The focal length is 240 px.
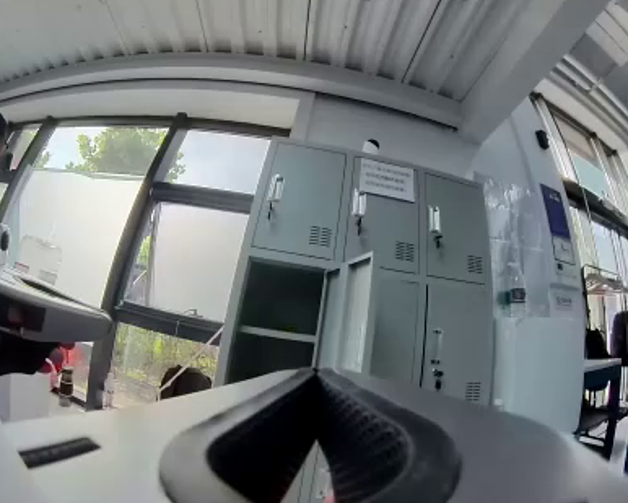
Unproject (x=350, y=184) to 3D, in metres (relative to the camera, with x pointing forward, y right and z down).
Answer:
(0.842, 0.129, -0.236)

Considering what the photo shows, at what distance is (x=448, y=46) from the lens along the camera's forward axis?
3.936 feet

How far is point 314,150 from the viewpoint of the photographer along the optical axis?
870 millimetres

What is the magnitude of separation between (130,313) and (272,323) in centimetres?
93.1

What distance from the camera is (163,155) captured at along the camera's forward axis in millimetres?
1557

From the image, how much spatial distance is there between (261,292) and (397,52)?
174.8 cm

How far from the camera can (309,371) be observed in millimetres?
104

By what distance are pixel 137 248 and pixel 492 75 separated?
263.1 cm

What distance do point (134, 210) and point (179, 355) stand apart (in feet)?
3.206

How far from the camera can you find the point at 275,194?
0.801 meters

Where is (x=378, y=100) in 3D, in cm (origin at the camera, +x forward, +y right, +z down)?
(153.2, 45.0, -107.0)

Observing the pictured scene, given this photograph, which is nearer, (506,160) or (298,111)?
(298,111)

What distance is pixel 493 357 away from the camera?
72.3cm

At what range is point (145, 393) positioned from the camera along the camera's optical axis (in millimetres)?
1238

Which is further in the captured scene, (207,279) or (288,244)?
(207,279)

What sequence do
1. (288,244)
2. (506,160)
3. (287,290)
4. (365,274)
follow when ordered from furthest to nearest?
(506,160), (287,290), (288,244), (365,274)

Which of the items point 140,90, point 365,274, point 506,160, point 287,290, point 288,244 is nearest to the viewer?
point 365,274

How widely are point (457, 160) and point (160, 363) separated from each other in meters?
2.407

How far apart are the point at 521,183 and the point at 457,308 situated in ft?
5.399

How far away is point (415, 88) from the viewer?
1550 mm

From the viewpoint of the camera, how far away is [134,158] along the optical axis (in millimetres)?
1611

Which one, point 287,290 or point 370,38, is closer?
point 287,290

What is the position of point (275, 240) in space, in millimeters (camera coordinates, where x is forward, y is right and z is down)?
(757, -119, -35)
